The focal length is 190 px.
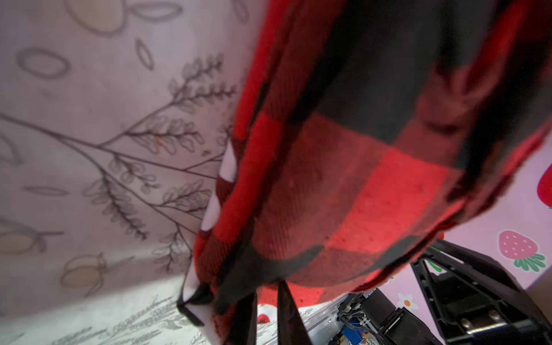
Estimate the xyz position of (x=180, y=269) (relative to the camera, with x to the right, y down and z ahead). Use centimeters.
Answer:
(-3.8, 3.7, 8.2)

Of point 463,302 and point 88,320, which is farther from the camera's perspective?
point 463,302

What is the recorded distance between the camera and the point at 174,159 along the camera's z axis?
0.181 ft

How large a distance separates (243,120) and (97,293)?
7.5 centimetres

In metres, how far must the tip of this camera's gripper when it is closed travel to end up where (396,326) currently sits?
0.473

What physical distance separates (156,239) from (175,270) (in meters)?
0.021

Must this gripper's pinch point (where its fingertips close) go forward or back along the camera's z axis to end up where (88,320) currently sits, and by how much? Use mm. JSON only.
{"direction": "back", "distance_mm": 24}

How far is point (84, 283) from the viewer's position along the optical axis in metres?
0.062

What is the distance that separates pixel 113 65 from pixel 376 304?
1.882 ft

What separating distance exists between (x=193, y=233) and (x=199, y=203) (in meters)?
0.014

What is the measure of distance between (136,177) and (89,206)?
0.013 meters

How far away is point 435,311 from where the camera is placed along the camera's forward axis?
169 millimetres

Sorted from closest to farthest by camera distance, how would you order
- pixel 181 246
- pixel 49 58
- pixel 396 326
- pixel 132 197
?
1. pixel 49 58
2. pixel 132 197
3. pixel 181 246
4. pixel 396 326

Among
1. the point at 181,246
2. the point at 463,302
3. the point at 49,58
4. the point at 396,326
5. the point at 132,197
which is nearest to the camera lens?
the point at 49,58

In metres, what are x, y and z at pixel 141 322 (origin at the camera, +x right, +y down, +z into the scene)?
(-0.059, 0.062, 0.087)

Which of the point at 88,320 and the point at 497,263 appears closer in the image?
the point at 88,320

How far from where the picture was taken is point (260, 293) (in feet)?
0.294

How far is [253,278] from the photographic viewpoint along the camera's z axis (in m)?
0.068

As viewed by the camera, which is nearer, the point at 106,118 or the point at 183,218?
the point at 106,118

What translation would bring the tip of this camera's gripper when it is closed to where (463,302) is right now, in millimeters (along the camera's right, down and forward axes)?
(167, 50, 71)

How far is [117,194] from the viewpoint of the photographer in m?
0.052

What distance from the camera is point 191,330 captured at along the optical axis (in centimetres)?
11.7

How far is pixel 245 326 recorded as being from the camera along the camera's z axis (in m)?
0.065

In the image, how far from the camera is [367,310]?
443mm

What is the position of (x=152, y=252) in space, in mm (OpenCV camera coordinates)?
(-42, 25, 69)

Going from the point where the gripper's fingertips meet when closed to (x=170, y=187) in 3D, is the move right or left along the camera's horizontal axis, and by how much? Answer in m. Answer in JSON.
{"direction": "left", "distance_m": 0.030}
